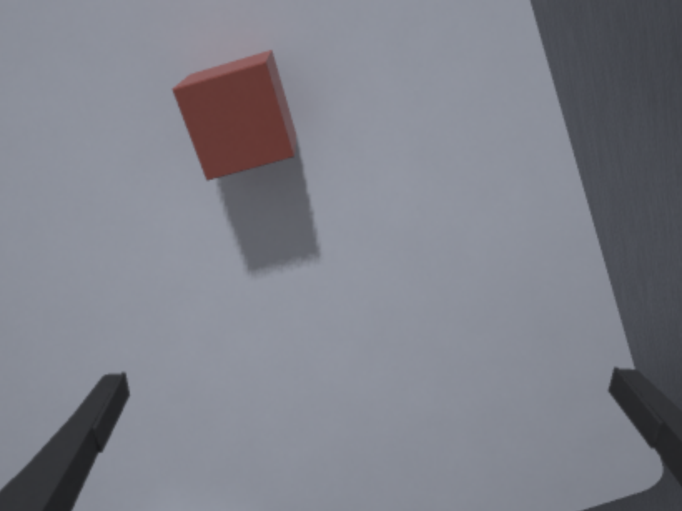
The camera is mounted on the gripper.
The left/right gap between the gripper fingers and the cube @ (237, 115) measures 4cm to the left.
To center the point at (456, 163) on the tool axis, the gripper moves 4cm to the right and 2cm up.
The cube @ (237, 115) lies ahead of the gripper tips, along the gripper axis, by 9cm.
